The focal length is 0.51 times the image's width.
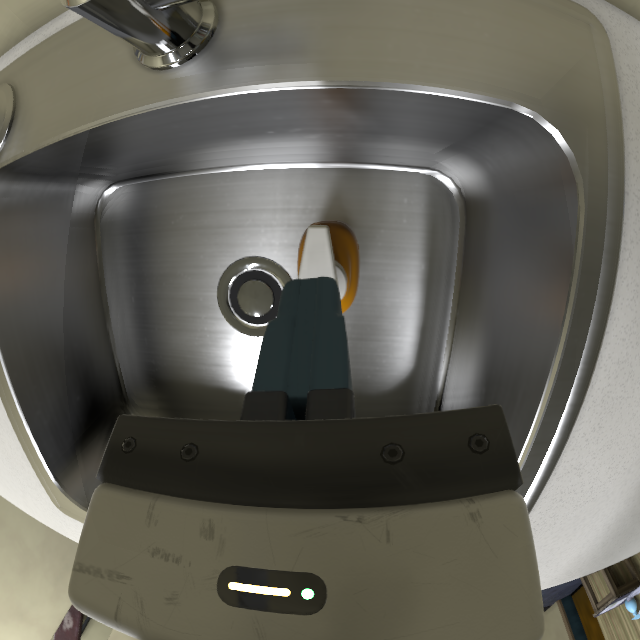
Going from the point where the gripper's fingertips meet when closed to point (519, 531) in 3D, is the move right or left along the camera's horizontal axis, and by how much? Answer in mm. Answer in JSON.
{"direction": "right", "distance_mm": 36}

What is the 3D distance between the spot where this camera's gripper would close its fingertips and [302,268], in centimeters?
4.5

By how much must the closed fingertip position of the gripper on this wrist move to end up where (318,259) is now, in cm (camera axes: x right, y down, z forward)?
(0.1, -2.9, 3.4)

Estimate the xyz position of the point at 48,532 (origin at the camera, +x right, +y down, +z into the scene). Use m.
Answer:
(-1.545, 1.209, 1.112)

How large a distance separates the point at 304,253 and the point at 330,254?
0.044 ft

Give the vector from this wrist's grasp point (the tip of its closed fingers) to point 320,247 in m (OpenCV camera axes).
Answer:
(0.002, -0.035, 0.032)

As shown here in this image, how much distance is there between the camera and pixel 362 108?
158 millimetres

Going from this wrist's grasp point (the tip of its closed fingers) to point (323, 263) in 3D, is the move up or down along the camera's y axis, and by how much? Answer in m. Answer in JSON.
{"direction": "up", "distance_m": 0.027}

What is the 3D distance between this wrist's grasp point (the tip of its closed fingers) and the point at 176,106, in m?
0.14

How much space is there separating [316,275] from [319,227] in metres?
0.03

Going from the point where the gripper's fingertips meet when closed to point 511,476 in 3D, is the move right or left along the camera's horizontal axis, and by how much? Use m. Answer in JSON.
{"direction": "right", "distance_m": 0.038}

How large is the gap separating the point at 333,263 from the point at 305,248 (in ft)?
0.05

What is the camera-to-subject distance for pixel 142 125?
0.16 m

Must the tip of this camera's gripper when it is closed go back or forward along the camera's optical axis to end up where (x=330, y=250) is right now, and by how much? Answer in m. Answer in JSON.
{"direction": "forward", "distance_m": 0.033}

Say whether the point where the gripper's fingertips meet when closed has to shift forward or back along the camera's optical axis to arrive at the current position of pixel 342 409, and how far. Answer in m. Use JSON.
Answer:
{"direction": "back", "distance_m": 0.057}

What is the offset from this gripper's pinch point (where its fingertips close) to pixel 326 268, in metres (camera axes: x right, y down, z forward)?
(0.005, -0.025, 0.035)

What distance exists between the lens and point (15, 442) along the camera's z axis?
0.841ft

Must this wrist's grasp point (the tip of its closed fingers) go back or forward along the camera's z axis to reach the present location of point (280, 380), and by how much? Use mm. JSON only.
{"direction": "back", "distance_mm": 47}

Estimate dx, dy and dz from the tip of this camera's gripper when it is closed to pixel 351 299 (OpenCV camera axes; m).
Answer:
(0.026, -0.014, 0.124)

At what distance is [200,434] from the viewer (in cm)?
6.7
